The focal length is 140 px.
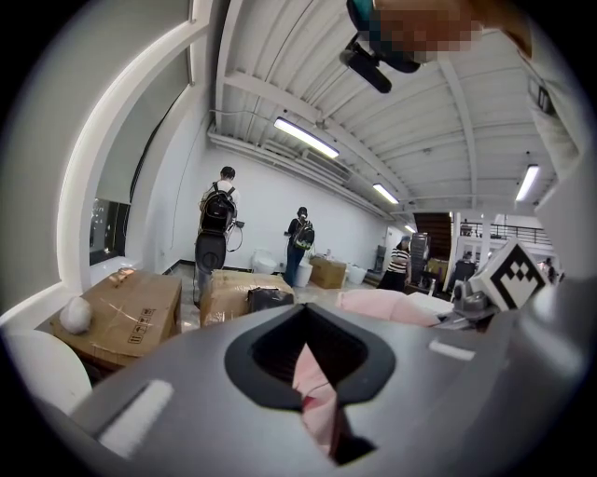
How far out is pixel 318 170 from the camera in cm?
284.1

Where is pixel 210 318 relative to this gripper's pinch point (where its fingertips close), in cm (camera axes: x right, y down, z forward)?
(-42.3, 31.6, 41.6)

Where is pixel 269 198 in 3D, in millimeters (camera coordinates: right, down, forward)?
(-680, -831, 2896)

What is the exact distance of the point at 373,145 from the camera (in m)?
2.026

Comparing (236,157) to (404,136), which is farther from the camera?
(236,157)

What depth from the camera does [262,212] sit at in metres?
2.856

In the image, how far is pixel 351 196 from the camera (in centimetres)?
351.3

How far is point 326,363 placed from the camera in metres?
0.069

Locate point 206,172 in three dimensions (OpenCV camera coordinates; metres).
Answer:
(-1.802, -1.244, 2.249)

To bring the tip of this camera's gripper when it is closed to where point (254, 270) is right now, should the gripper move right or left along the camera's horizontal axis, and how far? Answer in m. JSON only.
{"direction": "left", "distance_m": 0.906}

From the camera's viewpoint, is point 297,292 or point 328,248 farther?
point 328,248

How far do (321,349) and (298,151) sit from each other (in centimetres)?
320.5

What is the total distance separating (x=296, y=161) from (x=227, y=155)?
1.412 m

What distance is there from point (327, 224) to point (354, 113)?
2568 mm

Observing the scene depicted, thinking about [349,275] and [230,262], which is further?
[349,275]

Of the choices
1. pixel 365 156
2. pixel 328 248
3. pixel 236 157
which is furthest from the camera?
pixel 328 248

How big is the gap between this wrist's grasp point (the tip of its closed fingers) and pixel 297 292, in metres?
2.537

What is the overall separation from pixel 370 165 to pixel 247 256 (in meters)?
2.979

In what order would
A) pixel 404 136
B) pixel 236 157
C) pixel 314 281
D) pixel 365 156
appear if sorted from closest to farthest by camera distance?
1. pixel 404 136
2. pixel 365 156
3. pixel 236 157
4. pixel 314 281

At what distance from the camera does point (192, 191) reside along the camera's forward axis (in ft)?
7.028

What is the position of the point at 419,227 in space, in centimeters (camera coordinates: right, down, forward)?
(416.8, -35.3, 409.9)

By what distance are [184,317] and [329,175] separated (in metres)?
3.423

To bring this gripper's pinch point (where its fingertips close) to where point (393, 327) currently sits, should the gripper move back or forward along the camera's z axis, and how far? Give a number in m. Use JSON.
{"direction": "back", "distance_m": 0.048}

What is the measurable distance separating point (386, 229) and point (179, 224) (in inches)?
241.71

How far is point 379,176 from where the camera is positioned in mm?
2887

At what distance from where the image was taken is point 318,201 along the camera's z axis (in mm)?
3475

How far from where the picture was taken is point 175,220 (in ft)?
5.566
